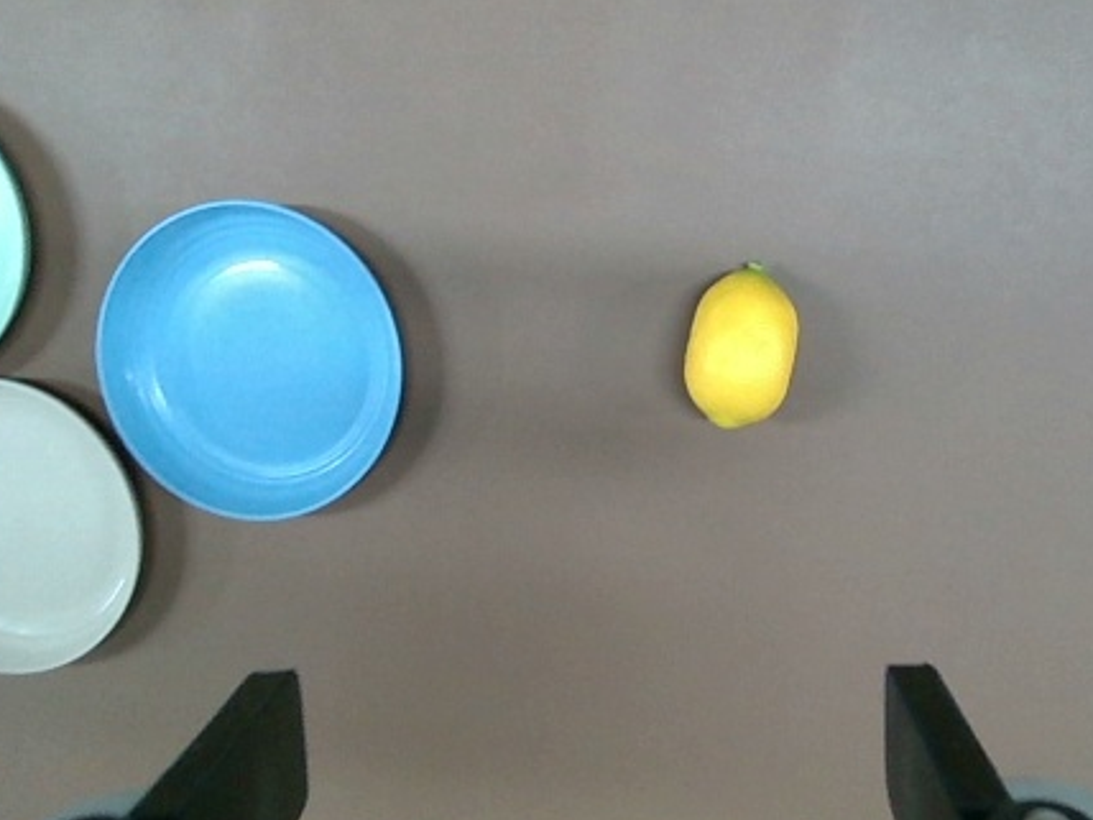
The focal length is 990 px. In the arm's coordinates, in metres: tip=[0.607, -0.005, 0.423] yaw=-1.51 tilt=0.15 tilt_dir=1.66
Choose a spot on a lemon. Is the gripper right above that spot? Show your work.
Lemon: pixel (744, 330)
Going straight down, the gripper lands at: (737, 353)
Error right in the picture ~ 0.003 m
Error up in the picture ~ 0.011 m
Picture right, in the arm's axes = (cos(yaw), sin(yaw)) = (cos(-1.51), sin(-1.51)) = (0.061, -0.998)
Picture up, in the arm's axes = (-sin(yaw), cos(yaw)) = (0.998, 0.061)
Move = error right * picture right + error up * picture up = 0.003 * (0.061, -0.998) + 0.011 * (0.998, 0.061) = (0.011, -0.002) m
Target = tip + move = (0.607, -0.005) + (0.011, -0.002) = (0.618, -0.007) m
Length of the move = sqrt(0.011**2 + (-0.002)**2) = 0.011 m
Lined up (within 0.02 m)? 0.011 < 0.02, so yes
